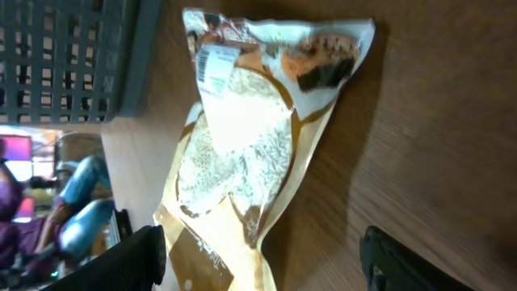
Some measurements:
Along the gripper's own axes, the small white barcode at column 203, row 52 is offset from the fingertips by 4 centimetres left, 5 centimetres up and 14 centimetres forward.
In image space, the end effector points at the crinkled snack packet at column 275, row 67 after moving up.
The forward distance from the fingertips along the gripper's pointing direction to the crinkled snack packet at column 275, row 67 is 9 centimetres.
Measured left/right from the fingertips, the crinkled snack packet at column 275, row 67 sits 1 centimetre right.
